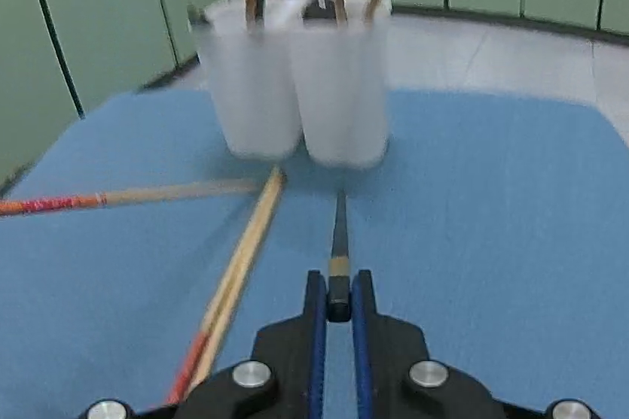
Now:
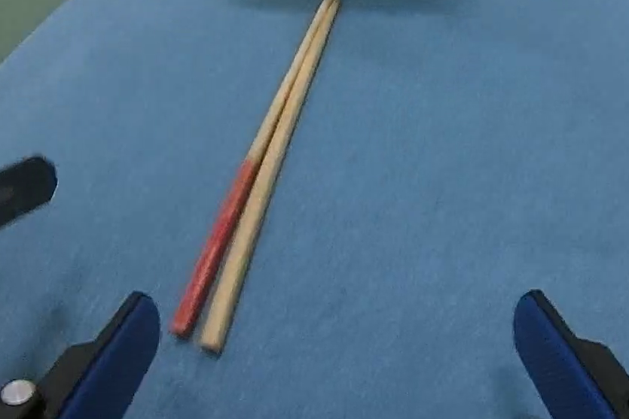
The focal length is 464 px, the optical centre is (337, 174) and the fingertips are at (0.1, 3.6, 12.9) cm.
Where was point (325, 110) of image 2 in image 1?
[258, 296]
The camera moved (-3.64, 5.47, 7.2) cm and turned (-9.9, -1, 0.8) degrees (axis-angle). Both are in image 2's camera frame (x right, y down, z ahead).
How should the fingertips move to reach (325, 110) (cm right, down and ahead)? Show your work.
Same point in image 1: (258, 296)
Lens distortion: small
Without the rotation = (258, 296) rotated by (9.9, 1, -0.8) degrees = (270, 214)
Shift in y = 214 - 110 = 104 px
Pixels from centre = 214 - 174 = 40 px
Depth = (focal length * move down - pixels from centre * move ahead) / shift = (464 * 5.47 - 40 * 7.2) / 104 = (2538.08 - 288) / 104 = 2250.08 / 104 = 21.6 cm
Right of the camera = (x - centre x) * depth / focal length = (325 - 337) * 21.6 / 464 = -0.6 cm
Down from the camera = (y - centre y) * depth / focal length = (110 - 174) * 21.6 / 464 = -3.0 cm
From the fingertips = (right, down, depth) - fingertips = (-0.6, -3.0, 21.6) - (0.1, 3.6, 12.9) = (-0.7, -6.6, 8.7) cm
Between the fingers? no
